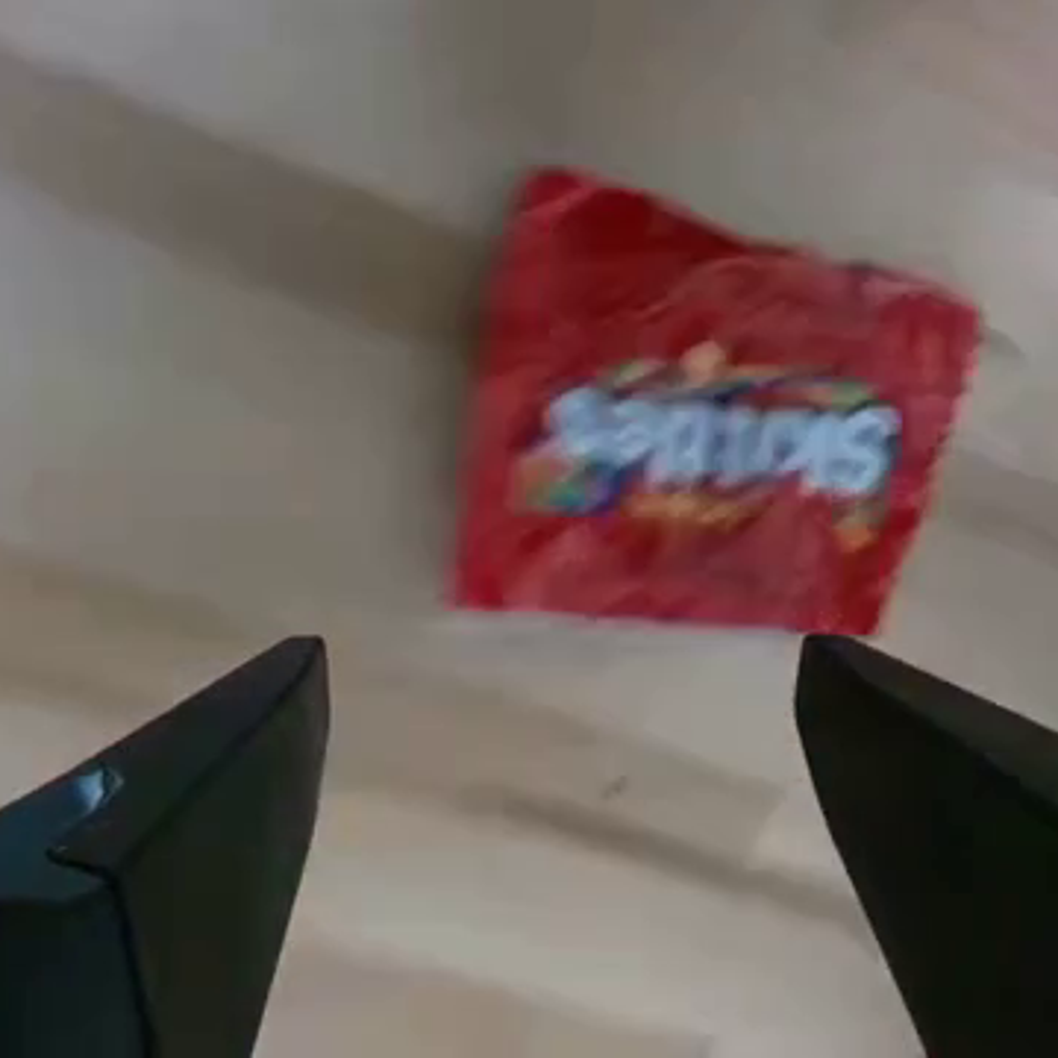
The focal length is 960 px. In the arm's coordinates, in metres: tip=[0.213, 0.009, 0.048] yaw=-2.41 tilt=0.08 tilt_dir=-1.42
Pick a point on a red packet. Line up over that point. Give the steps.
Red packet: pixel (721, 377)
Going straight down, the gripper lands at: (551, 550)
Gap right in the image ≈ 0.028 m
Gap up in the image ≈ 0.028 m
Image right, in the arm's axes = (cos(yaw), sin(yaw)) = (cos(-2.41), sin(-2.41)) = (-0.744, -0.668)
Image up, in the arm's axes = (-sin(yaw), cos(yaw)) = (0.668, -0.744)
Move = gap right · image right + gap up · image up = 0.028 · (-0.744, -0.668) + 0.028 · (0.668, -0.744) = (-0.002, -0.040) m
New position = tip + move = (0.213, 0.009) + (-0.002, -0.040) = (0.211, -0.031) m
Distance to move = √((-0.002)² + (-0.040)²) = 0.040 m
Lined up already (within 0.02 m)? 0.040 ≥ 0.02, so no
